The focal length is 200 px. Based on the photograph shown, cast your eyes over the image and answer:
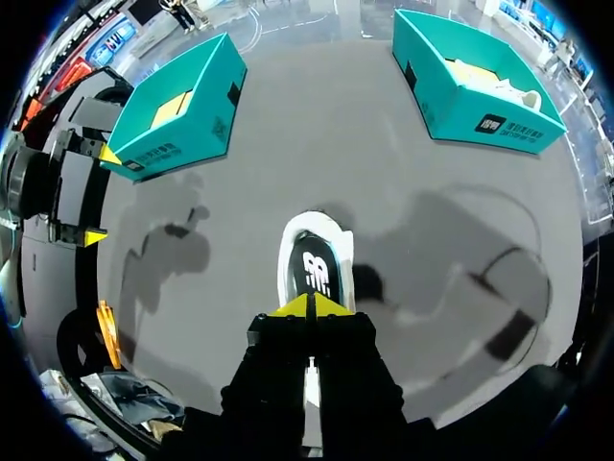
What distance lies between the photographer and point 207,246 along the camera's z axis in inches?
13.38

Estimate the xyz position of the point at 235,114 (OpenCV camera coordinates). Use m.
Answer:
(-0.167, -0.242, 0.394)

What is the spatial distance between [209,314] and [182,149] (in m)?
0.32

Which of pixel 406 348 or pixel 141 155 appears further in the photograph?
pixel 141 155

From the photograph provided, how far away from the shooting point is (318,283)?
0.23 m

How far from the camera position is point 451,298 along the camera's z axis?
0.813 feet

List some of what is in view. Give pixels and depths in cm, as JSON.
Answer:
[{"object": "white logo", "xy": [316, 268], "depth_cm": 22.7}]

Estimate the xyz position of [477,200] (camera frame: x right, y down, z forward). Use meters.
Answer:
(0.295, -0.038, 0.266)

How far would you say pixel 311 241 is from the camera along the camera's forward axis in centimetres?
21.7

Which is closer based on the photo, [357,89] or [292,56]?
[357,89]

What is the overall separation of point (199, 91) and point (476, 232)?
1.731ft

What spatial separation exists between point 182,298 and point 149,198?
27.6 cm

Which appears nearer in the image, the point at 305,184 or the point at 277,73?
the point at 305,184

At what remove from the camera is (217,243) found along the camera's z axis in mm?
337

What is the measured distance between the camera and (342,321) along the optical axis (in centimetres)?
8.3

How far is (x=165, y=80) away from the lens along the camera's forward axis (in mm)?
382

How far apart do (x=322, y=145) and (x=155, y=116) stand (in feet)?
1.98

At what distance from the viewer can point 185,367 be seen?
11.75 inches
